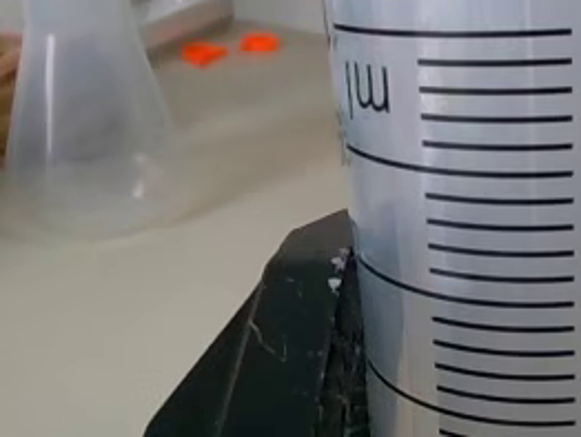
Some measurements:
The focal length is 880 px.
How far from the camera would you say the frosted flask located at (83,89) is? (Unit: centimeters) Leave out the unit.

41.8

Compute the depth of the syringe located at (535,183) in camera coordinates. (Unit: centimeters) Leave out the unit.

6.6

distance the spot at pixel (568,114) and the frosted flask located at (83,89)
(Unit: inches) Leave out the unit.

14.8

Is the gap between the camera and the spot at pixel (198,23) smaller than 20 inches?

no

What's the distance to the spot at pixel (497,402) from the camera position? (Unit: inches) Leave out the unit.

2.9

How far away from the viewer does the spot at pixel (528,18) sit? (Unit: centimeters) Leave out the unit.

6.3

